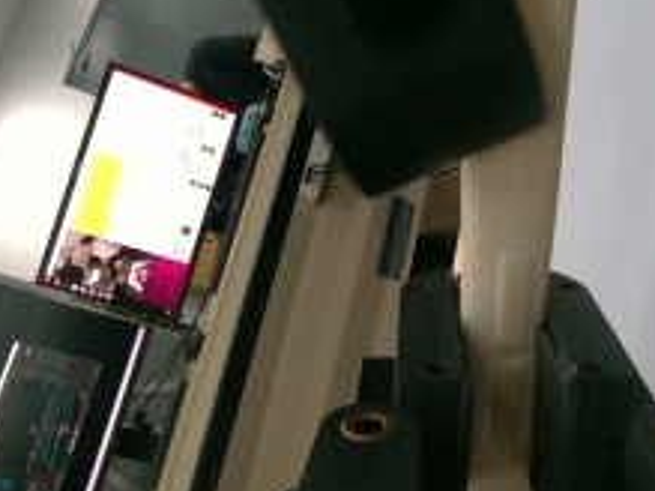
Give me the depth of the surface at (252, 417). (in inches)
In camera coordinates, the surface at (252, 417) has a depth of 55.7 inches.
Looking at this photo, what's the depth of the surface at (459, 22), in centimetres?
The estimated depth of the surface at (459, 22) from the camera is 6.5 centimetres.
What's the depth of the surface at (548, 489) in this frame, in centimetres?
The depth of the surface at (548, 489) is 8.0 centimetres.
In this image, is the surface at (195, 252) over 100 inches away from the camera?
no
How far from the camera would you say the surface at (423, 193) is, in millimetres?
The estimated depth of the surface at (423, 193) from the camera is 1676 millimetres.
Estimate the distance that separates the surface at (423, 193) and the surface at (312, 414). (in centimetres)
The 3D distance between the surface at (423, 193) and the surface at (312, 414) comes to 62.5 centimetres.
